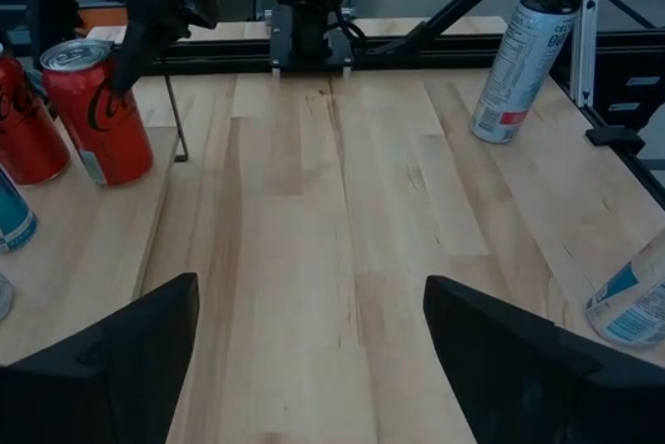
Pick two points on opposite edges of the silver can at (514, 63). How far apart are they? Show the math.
Actual size ≈ 5.5 cm
Opposite edges: (498, 55), (544, 78)
Size in pixels = √((544 − 498)² + (78 − 55)²) = 51 px
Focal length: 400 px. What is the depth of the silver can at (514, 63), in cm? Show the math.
Distance = focal length × actual size / size in pixels = 400 × 5.5 / 51 = 43.1 cm
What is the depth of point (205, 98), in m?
0.581
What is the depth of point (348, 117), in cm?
54.2
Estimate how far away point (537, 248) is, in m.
0.394
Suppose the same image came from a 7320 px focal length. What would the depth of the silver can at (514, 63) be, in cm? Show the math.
Distance = focal length × actual size / size in pixels = 7320 × 5.5 / 51 = 789.4 cm
